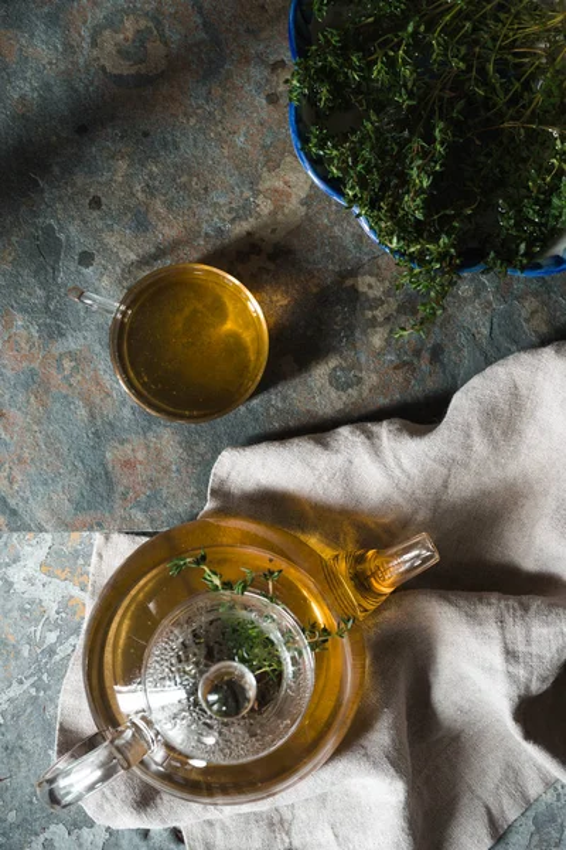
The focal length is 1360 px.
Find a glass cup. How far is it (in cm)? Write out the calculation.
Location: (186, 342)
Edge pixels: (71, 288), (261, 377)
Span in pixels = √((261 − 71)² + (377 − 288)²) = 210 px
True span ≈ 10.6 cm
Distance = focal length × true span ÷ span in pixels = 1360 × 10.6 ÷ 210 = 68.6 cm
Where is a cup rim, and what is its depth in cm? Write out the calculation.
Location: (122, 370)
Edge pixels: (109, 340), (268, 343)
Span in pixels = √((268 − 109)² + (343 − 340)²) = 159 px
True span ≈ 7.9 cm
Distance = focal length × true span ÷ span in pixels = 1360 × 7.9 ÷ 159 = 67.6 cm
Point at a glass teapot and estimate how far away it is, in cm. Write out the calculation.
Location: (227, 660)
Edge pixels: (40, 791), (428, 536)
Span in pixels = √((428 − 40)² + (791 − 536)²) = 464 px
True span ≈ 21.5 cm
Distance = focal length × true span ÷ span in pixels = 1360 × 21.5 ÷ 464 = 63.0 cm
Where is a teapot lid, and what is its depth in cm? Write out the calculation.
Location: (227, 677)
Edge pixels: (167, 743), (287, 611)
Span in pixels = √((287 − 167)² + (743 − 611)²) = 178 px
True span ≈ 8.1 cm
Distance = focal length × true span ÷ span in pixels = 1360 × 8.1 ÷ 178 = 61.9 cm
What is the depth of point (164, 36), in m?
0.687
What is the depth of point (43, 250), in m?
0.693
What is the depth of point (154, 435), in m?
0.696
